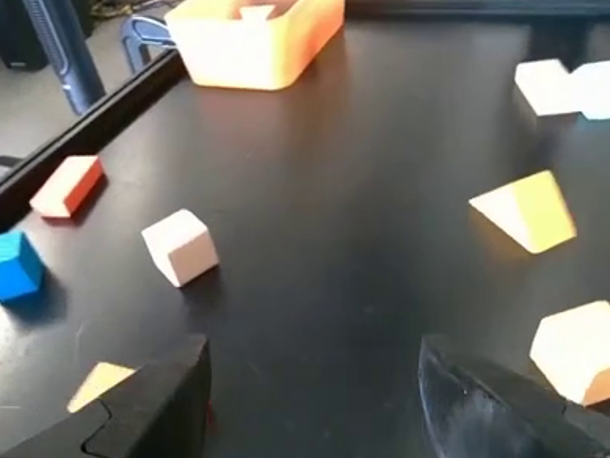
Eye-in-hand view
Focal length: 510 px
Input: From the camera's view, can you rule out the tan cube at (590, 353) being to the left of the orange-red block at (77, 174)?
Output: yes
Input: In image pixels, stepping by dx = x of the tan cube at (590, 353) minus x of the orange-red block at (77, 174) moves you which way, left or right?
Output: right
